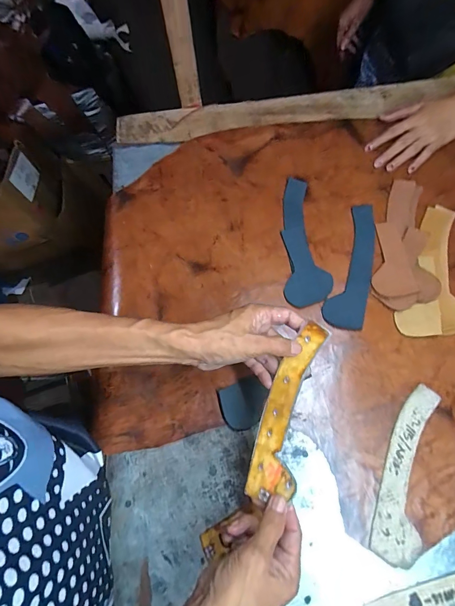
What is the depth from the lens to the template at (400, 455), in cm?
41.6
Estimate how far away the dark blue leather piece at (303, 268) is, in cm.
52.1
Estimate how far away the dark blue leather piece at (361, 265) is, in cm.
50.0
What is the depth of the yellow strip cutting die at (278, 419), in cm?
36.9
